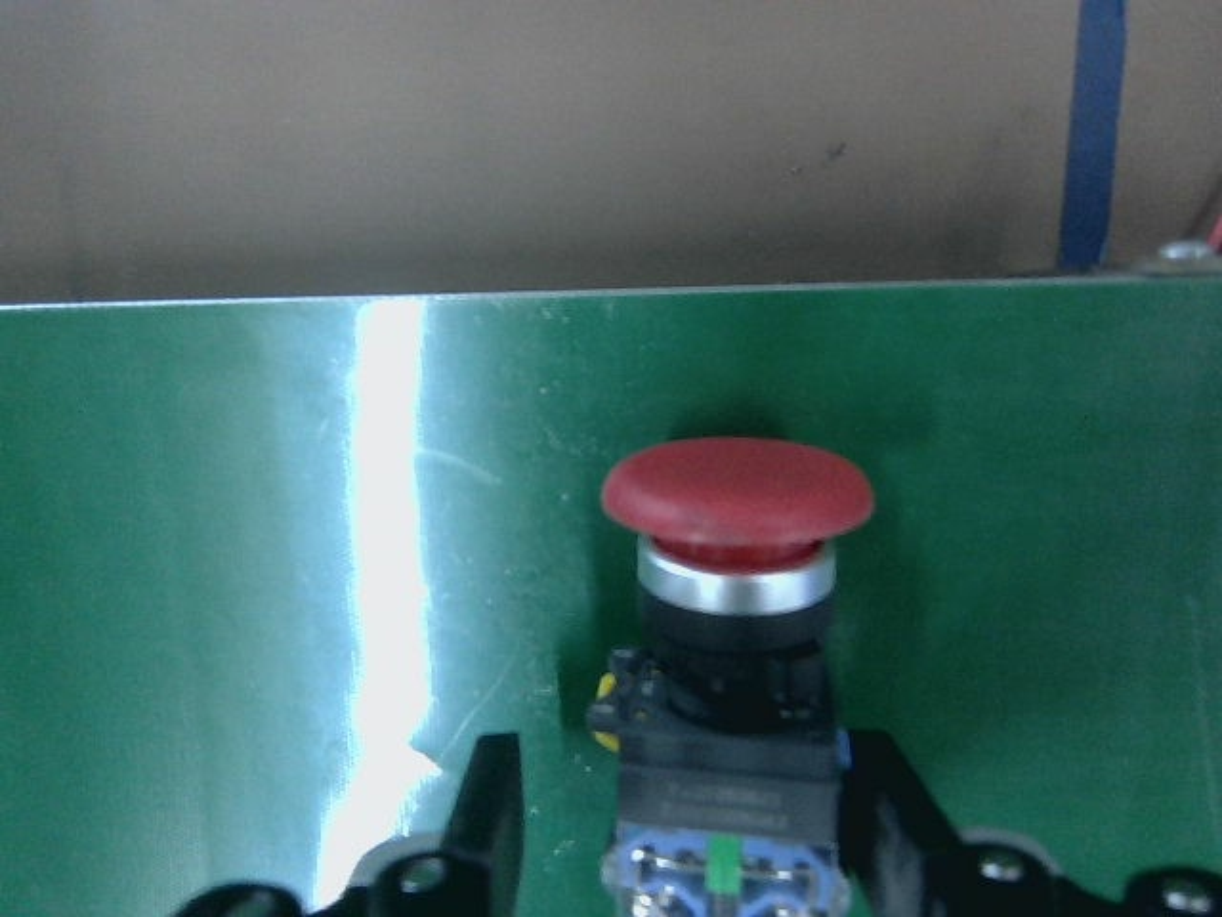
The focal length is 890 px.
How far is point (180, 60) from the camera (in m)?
0.227
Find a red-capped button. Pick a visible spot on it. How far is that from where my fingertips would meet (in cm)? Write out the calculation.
Where the fingertips would meet: at (680, 778), depth ≈ 16.0 cm
Red-capped button: at (732, 505), depth ≈ 13.0 cm
Ahead = object depth − fingertip depth = 13.0 − 16.0 = -3.0 cm
Right of the fingertips ≈ 0.5 cm
Down from the fingertips ≈ -5.1 cm
Distance = √(ahead² + right² + down²) = √((-3.0)² + 0.5² + (-5.1)²) = 5.9 cm
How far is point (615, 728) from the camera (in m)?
0.139
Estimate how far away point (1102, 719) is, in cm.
15.0
